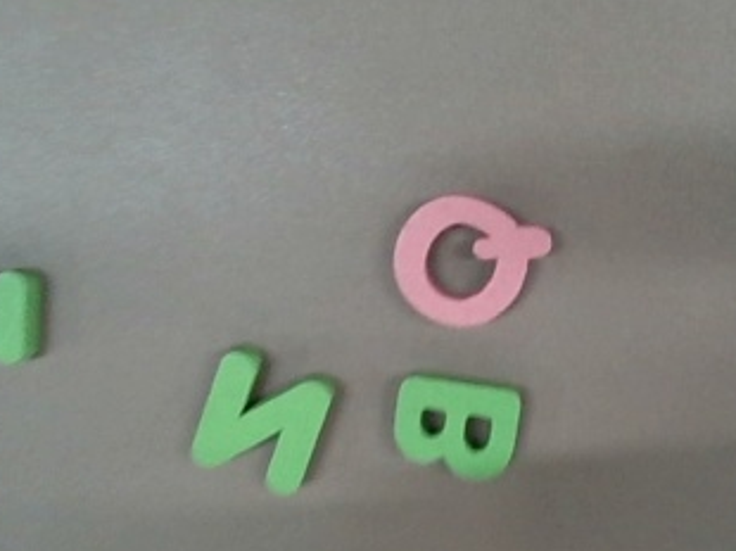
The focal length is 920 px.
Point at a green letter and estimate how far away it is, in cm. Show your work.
Pixel: (236, 428)
Endpoints: (208, 401), (317, 440)
Apparent size = √((317 − 208)² + (440 − 401)²) = 116 px
Physical size ≈ 3.0 cm
Depth = focal length × physical size ÷ apparent size = 920 × 3.0 ÷ 116 = 23.8 cm
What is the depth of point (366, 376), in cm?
24.3
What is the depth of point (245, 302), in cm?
23.9
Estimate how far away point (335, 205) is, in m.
0.234
